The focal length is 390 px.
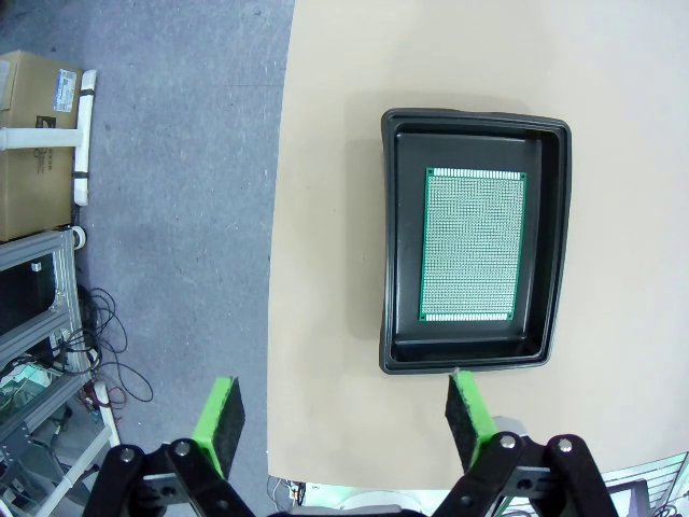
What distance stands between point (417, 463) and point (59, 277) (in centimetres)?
131.4

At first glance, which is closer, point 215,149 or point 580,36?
point 580,36

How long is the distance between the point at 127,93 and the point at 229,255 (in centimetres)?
67.9

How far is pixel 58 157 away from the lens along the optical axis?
1.04 meters

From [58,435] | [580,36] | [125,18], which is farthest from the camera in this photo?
[58,435]

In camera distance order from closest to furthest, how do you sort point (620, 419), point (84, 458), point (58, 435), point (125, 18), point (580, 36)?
point (580, 36), point (620, 419), point (125, 18), point (84, 458), point (58, 435)

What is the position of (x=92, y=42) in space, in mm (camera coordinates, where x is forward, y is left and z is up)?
(1035, 927, 808)

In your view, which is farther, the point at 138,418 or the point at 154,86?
the point at 138,418

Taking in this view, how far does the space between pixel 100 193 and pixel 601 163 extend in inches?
56.40

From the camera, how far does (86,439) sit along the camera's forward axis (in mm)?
1406

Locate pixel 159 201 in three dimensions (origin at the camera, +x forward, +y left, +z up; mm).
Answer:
(1185, 619, 205)

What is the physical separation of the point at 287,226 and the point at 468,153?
0.477ft

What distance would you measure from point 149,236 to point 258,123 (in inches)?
21.23

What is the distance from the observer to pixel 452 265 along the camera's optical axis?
29.1 centimetres

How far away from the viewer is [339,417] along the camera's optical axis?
332mm

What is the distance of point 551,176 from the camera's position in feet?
0.84

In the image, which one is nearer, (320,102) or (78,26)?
(320,102)

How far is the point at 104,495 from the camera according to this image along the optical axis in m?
0.07

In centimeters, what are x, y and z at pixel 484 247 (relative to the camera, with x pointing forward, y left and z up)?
(28.6, -10.7, 1.2)

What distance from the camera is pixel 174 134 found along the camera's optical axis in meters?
1.13

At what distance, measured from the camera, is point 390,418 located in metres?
0.33

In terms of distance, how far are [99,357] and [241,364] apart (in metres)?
0.63

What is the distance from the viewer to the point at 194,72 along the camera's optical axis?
3.522ft
